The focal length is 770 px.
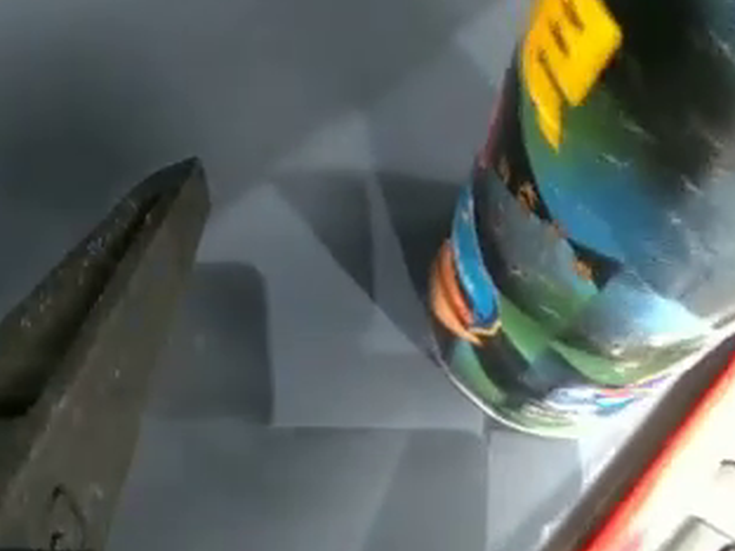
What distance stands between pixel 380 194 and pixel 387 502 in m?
0.08

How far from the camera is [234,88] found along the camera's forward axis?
229 mm

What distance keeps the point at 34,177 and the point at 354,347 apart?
0.10 metres

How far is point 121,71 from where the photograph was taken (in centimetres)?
22.9

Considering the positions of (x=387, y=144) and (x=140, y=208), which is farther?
(x=387, y=144)

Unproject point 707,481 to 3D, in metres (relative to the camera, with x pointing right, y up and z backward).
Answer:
(0.087, -0.053, -0.192)

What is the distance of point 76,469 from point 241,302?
0.391 ft

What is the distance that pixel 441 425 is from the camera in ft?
0.64

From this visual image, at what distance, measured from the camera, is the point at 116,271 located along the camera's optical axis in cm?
9.9

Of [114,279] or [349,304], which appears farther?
[349,304]

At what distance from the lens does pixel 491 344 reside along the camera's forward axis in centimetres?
14.8

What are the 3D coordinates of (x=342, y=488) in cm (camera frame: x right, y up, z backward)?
(-0.5, -5.1, -18.8)

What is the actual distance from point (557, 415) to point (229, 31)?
0.15 meters

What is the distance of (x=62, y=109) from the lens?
22.3 centimetres

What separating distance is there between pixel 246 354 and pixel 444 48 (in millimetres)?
114

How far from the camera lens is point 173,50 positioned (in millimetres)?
232

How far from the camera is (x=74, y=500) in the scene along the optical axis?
0.09 metres

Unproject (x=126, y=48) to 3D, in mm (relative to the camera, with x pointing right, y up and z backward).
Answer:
(-71, 67, -232)

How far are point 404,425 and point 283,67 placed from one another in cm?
11.3

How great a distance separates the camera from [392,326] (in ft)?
0.67
